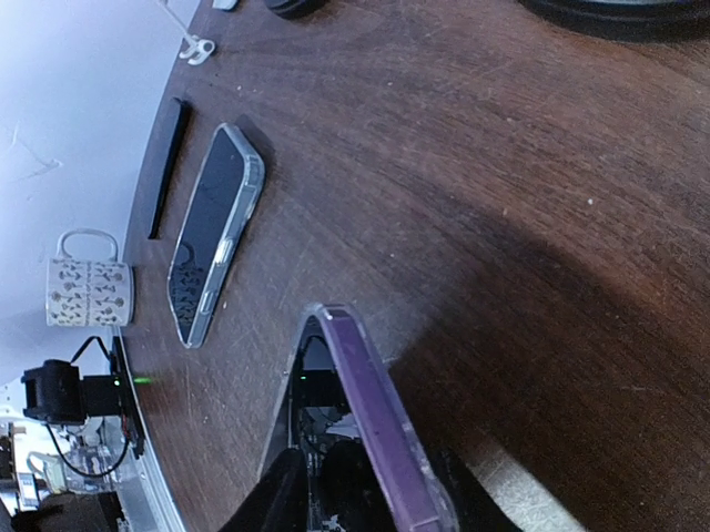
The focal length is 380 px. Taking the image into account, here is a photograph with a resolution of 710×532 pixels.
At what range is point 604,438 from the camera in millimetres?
77

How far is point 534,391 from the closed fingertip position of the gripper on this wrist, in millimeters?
50

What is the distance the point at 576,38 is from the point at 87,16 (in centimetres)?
55.7

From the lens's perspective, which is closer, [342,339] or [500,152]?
[342,339]

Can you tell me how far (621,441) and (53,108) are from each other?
2.090 feet

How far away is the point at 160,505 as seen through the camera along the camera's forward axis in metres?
0.360

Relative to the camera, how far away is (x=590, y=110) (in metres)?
0.085

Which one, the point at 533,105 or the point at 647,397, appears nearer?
the point at 647,397

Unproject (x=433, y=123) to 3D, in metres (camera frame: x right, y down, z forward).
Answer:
(0.025, -0.049, 0.123)

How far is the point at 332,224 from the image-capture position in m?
0.157

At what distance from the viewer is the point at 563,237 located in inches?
3.60

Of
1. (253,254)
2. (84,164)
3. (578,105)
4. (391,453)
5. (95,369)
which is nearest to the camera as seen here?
(391,453)

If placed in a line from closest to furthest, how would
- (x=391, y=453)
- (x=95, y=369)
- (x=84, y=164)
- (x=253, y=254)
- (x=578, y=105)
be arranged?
(x=391, y=453) → (x=578, y=105) → (x=253, y=254) → (x=84, y=164) → (x=95, y=369)

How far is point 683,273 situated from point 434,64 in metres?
0.107

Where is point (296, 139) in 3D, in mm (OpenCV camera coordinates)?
(-32, -63, 181)

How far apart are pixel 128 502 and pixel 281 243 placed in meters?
0.768

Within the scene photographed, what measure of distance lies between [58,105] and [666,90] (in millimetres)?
614

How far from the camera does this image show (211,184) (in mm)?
227

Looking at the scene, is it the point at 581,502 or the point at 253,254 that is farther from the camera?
the point at 253,254

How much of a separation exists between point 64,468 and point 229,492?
2.379 ft

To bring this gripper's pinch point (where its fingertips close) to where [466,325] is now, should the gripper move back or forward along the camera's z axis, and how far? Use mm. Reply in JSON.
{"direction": "forward", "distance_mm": 18}

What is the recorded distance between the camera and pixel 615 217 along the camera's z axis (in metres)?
0.081

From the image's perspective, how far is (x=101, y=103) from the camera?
41.1 centimetres

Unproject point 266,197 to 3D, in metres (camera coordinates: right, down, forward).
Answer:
(-0.050, -0.036, 0.197)

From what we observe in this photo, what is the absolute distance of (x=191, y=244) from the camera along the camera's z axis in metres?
0.247

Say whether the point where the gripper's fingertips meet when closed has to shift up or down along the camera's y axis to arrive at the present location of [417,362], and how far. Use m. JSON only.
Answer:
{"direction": "up", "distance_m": 0.021}

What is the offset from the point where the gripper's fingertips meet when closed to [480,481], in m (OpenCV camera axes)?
(0.036, 0.014, 0.009)
